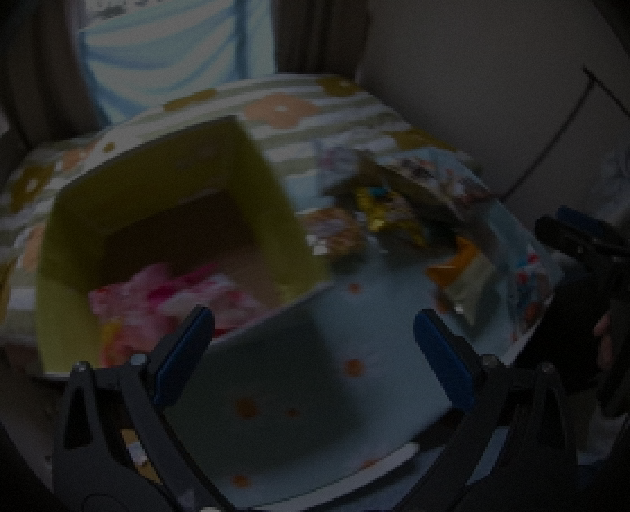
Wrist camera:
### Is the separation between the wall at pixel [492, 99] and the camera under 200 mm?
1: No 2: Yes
1

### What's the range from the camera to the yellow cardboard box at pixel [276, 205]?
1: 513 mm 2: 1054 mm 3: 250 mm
3

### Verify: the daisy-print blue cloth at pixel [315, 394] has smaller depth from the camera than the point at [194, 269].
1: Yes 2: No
1

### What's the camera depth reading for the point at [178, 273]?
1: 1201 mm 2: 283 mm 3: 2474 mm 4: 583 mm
2

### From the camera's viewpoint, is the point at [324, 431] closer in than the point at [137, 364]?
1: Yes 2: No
2

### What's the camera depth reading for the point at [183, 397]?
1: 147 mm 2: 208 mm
2

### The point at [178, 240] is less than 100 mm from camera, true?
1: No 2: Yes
1

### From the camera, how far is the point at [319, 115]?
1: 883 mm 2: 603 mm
1

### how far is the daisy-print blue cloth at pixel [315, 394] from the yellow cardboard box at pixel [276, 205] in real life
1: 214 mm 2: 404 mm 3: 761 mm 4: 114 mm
1

